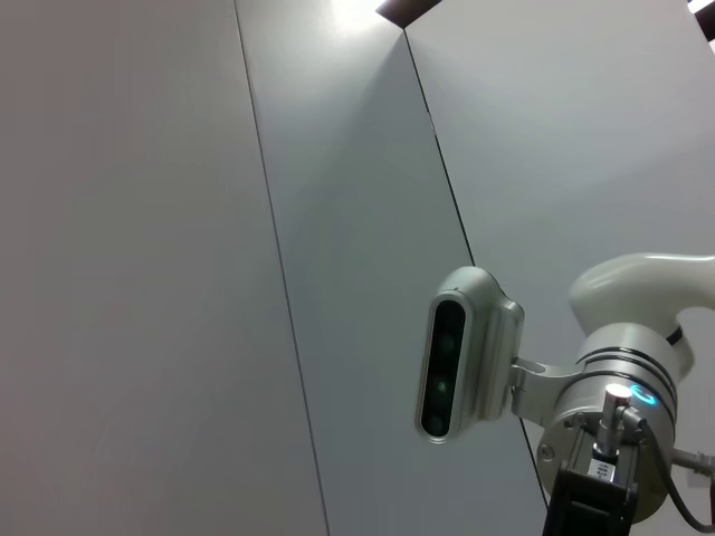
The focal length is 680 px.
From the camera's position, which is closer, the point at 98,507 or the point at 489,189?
the point at 98,507

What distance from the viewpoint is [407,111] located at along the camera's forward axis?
104.8 cm

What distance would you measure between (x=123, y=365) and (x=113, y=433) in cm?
5.3

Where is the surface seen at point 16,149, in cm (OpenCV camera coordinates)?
(-25.9, -9.5, 53.4)

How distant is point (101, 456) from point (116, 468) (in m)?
0.014

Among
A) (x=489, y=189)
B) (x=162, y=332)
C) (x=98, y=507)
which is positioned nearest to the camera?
(x=98, y=507)

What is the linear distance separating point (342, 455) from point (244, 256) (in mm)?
213

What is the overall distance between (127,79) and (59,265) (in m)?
0.218

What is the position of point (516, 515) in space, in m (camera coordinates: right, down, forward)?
(0.197, 0.289, 0.810)

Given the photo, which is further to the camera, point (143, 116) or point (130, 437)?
point (143, 116)

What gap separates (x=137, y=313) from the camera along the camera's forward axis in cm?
55.1

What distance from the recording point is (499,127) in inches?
39.84

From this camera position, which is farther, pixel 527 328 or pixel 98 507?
pixel 527 328

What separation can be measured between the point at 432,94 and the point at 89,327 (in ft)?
2.461

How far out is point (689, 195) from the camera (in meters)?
0.825

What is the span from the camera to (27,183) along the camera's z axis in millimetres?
528

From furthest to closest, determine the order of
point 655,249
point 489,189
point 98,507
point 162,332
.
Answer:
point 489,189 > point 655,249 > point 162,332 > point 98,507

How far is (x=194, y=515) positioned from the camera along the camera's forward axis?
1.685ft

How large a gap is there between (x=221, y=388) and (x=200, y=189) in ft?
0.653

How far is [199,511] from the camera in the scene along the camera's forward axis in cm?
51.7

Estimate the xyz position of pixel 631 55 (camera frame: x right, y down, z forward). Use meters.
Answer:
(0.368, -0.283, 0.899)

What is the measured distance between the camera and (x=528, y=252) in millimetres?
948

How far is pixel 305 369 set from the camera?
66.0 cm
